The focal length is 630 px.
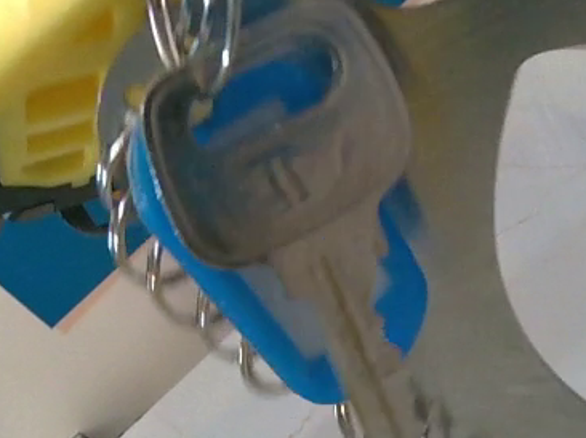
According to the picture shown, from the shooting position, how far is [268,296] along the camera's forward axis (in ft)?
0.20

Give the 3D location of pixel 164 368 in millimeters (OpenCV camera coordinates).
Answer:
(-161, 187, 764)

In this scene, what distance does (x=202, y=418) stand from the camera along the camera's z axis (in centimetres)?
63.1

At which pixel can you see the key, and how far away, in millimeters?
(280,186), 60 millimeters

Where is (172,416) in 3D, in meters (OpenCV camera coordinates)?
(-0.132, 0.216, 0.666)

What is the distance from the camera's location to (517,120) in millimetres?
699

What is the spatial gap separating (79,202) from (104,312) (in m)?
0.64

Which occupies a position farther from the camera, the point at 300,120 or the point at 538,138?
the point at 538,138

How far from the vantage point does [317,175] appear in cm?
6.1

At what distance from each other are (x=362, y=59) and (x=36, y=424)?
0.77 m

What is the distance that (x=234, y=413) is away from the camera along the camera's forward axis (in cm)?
60.9

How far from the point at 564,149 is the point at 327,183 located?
0.61 metres

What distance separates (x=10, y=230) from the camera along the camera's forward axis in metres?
0.65

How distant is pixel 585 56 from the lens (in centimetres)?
71.3

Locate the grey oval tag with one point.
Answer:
(457, 251)

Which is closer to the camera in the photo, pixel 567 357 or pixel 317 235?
pixel 317 235

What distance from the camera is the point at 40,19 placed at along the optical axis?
63 millimetres

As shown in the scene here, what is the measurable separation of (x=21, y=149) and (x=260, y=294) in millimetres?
46

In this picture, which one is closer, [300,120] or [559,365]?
[300,120]
